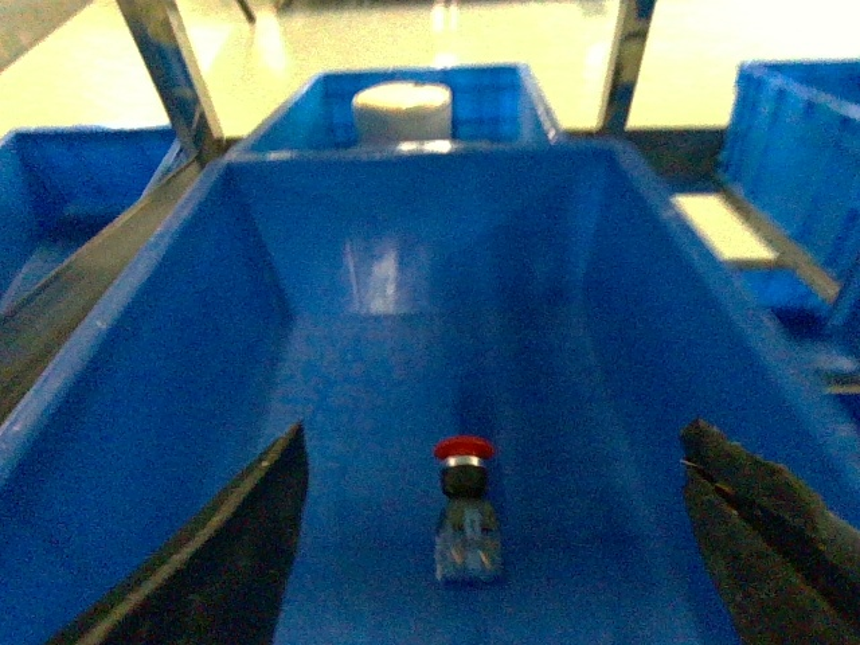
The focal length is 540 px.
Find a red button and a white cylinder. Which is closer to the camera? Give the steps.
Red button: pixel (466, 511), depth ~ 35.7 cm
White cylinder: pixel (401, 110), depth ~ 73.9 cm
Comparison: 35.7 < 73.9
Answer: red button
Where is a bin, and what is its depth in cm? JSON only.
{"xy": [378, 269], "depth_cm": 53.2}
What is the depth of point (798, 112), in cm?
65.3
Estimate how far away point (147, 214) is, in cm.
76.1
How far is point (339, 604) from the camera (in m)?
0.34
